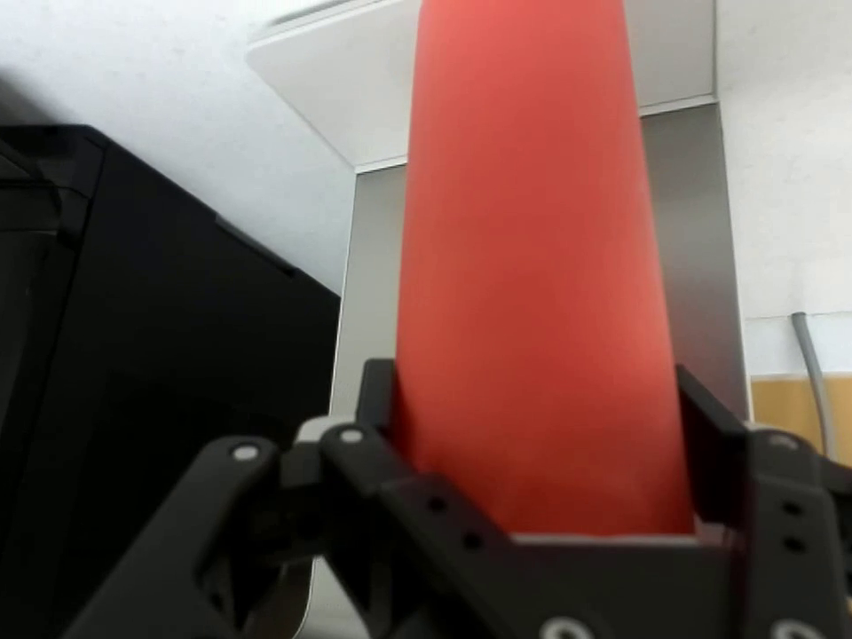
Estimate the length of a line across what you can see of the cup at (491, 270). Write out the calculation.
Real size ≈ 5.9 cm
Edge pixels: (400, 275), (659, 261)
Size in the image = √((659 - 400)² + (275 - 261)²) = 259 px
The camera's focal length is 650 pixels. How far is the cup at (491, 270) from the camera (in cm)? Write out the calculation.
Depth = focal length · real size / size in the image = 650 · 5.9 / 259 = 14.8 cm
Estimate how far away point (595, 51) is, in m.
0.161
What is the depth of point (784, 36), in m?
0.269
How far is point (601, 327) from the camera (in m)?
0.135
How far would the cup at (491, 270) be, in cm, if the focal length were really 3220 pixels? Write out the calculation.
Depth = focal length · real size / size in the image = 3220 · 5.9 / 259 = 73.4 cm
